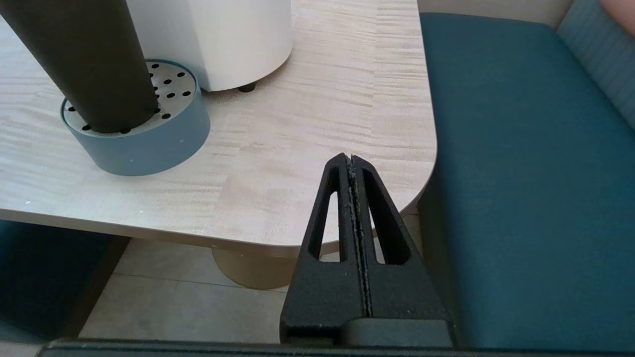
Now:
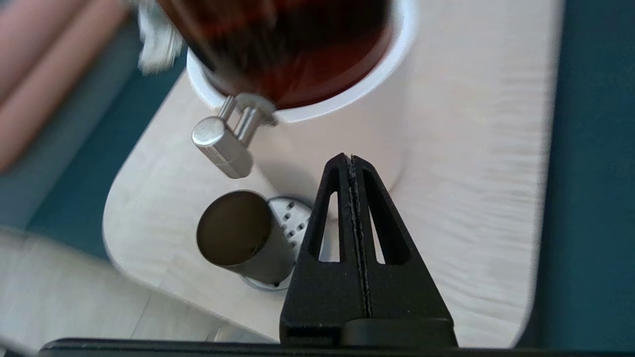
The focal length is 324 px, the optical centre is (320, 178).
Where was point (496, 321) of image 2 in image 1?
[406, 163]
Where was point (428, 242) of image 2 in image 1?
[325, 110]
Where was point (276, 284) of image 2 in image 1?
[124, 133]
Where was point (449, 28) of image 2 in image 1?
out of view
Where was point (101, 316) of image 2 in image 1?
out of view
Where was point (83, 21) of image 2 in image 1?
out of view
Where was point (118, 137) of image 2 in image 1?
out of view
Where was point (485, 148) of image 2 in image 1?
[371, 45]
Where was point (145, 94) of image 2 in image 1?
out of view
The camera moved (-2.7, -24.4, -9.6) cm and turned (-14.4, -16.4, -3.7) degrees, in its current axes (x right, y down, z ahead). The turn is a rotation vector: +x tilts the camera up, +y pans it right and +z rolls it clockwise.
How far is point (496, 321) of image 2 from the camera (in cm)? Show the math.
Match in image 1: (406, 163)
Lens distortion: small
Without the rotation = (406, 163) rotated by (14.4, 16.4, 3.7) degrees = (528, 80)
Parallax in y = 80 - 321 = -241 px
Pixels from centre = 80 - 178 = -98 px
Depth = (focal length * move down - pixels from centre * move ahead) / parallax = (324 * (-24.4) - (-98) * (-9.6)) / (-241) = (-7905.6 - 940.8) / (-241) = -8846.4 / (-241) = 36.7 cm
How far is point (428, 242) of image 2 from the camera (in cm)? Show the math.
Match in image 1: (325, 110)
Lens distortion: small
Without the rotation = (325, 110) rotated by (14.4, 16.4, 3.7) degrees = (434, 15)
Parallax in y = 15 - 242 = -227 px
Pixels from centre = 15 - 178 = -163 px
Depth = (focal length * move down - pixels from centre * move ahead) / parallax = (324 * (-24.4) - (-163) * (-9.6)) / (-227) = (-7905.6 - 1564.8) / (-227) = -9470.4 / (-227) = 41.7 cm
